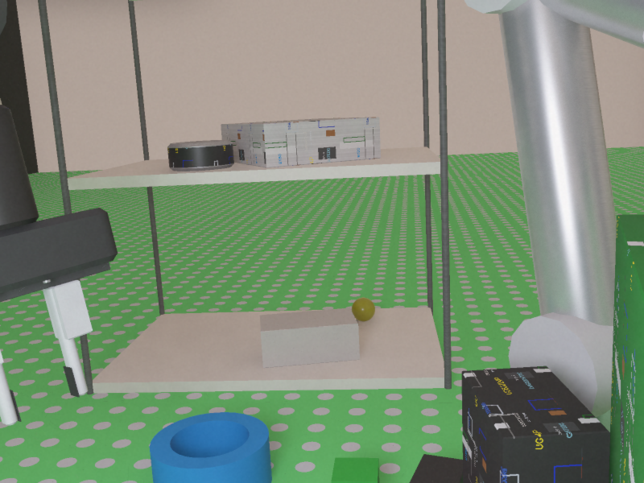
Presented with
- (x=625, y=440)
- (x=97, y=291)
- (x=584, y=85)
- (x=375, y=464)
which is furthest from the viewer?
(x=97, y=291)

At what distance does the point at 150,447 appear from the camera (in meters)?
0.647

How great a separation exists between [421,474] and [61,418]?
0.474 metres

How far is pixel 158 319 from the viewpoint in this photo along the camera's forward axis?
46.31 inches

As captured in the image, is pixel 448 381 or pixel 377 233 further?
pixel 377 233

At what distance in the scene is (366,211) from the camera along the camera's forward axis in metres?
2.374

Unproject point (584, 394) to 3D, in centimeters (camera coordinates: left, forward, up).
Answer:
(-19.3, 50.1, -11.2)

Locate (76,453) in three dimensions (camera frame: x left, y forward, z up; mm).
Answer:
(268, 743, -232)

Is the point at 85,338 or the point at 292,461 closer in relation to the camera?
the point at 292,461

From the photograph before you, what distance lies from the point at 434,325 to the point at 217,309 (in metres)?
0.422

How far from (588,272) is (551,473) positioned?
184 mm

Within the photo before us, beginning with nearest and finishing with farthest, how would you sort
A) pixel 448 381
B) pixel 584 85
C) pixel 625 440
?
pixel 625 440, pixel 584 85, pixel 448 381

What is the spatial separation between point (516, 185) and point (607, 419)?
96.40 inches

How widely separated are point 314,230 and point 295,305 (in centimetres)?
79.5

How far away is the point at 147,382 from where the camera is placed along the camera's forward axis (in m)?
0.897

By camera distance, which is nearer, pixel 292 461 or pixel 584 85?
pixel 584 85

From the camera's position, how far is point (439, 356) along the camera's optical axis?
3.065 feet

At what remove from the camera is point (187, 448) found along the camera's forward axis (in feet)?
2.260

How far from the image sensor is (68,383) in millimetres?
471

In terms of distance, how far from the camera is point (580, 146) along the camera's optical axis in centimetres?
51.2

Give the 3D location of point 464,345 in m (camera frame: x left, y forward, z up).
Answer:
(-0.211, 1.010, -0.155)

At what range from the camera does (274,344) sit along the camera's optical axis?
919 mm

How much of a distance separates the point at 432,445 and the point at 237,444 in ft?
0.674
